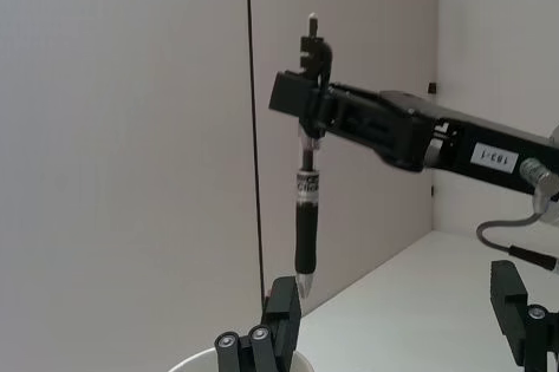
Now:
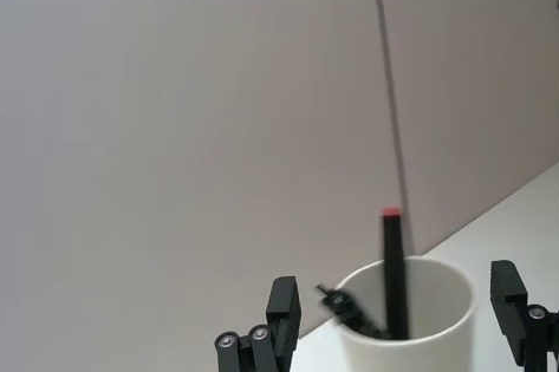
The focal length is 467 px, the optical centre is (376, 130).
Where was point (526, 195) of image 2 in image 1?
[391, 270]
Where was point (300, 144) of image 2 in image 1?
[148, 214]
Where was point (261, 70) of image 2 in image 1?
[109, 131]
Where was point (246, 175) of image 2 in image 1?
[75, 248]
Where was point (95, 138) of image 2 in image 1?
out of view
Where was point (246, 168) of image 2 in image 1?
[76, 240]
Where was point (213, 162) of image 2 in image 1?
[32, 233]
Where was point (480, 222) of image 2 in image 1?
[344, 299]
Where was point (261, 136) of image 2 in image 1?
[100, 204]
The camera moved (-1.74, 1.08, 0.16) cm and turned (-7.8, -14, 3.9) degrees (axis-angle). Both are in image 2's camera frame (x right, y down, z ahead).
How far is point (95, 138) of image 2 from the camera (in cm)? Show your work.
Match in image 1: out of view, so can't triangulate
Depth ≈ 28.9 cm
